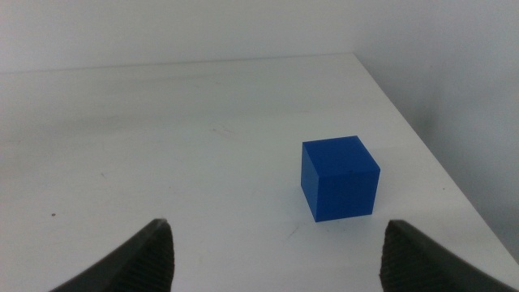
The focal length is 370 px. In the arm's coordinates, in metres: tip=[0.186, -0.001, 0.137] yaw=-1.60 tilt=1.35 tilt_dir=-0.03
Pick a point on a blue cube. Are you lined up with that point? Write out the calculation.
Blue cube: at (339, 176)
Spot straight below the gripper: below the picture
Error right in the picture ≈ 0.055 m
Error up in the picture ≈ 0.146 m
Picture right, in the arm's axes = (cos(yaw), sin(yaw)) = (cos(-1.60), sin(-1.60)) = (-0.029, -1.000)
Picture up, in the arm's axes = (-sin(yaw), cos(yaw)) = (1.000, -0.029)
Move = error right × picture right + error up × picture up = 0.055 × (-0.029, -1.000) + 0.146 × (1.000, -0.029) = (0.144, -0.059) m
Target = tip + move = (0.186, -0.001) + (0.144, -0.059) = (0.330, -0.060) m
Distance to move = √(0.144² + (-0.059)²) = 0.156 m
Lined up (within 0.02 m)? 0.156 ≥ 0.02, so no
